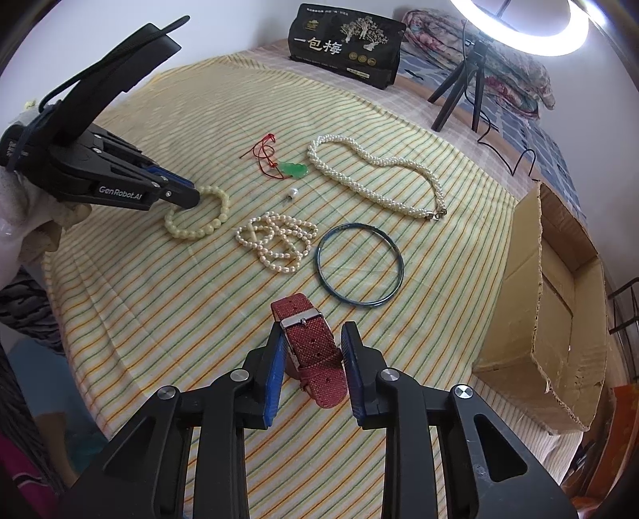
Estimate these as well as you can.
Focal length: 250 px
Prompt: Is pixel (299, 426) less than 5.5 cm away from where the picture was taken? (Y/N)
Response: N

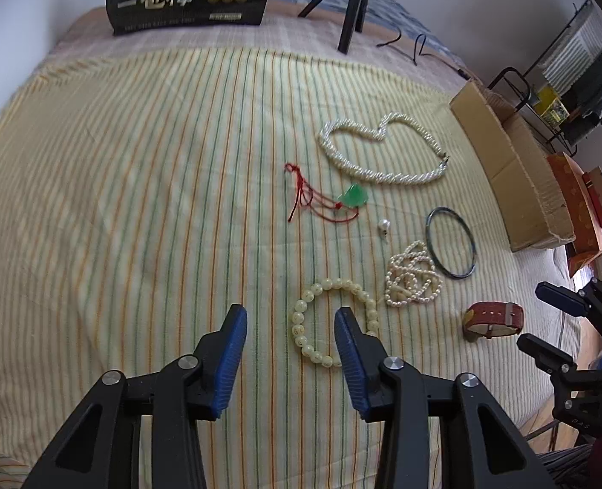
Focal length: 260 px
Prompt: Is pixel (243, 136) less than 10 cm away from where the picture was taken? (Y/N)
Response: N

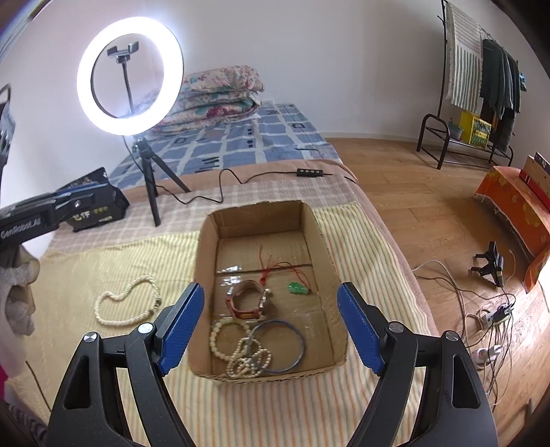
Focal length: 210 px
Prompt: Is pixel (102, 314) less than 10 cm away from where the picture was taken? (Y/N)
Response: N

